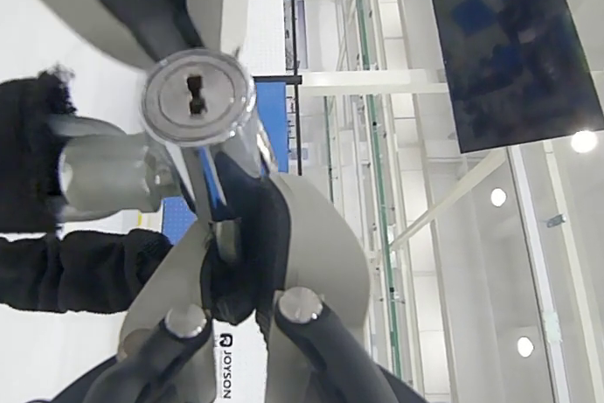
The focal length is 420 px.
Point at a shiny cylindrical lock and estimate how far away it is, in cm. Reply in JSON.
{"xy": [198, 98], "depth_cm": 7.6}
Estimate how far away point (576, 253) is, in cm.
320.3
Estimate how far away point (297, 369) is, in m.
0.088
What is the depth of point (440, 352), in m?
4.607
